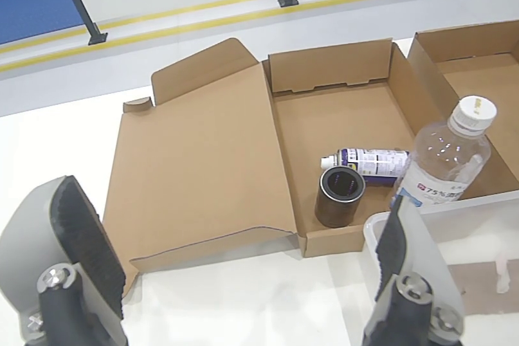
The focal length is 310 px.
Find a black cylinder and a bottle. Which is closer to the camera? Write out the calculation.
Black cylinder: at (340, 187), depth ≈ 37.1 cm
Bottle: at (449, 154), depth ≈ 27.8 cm
Comparison: 27.8 < 37.1
Answer: bottle
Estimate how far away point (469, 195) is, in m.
0.398
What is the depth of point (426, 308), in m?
0.078
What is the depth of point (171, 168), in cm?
45.8
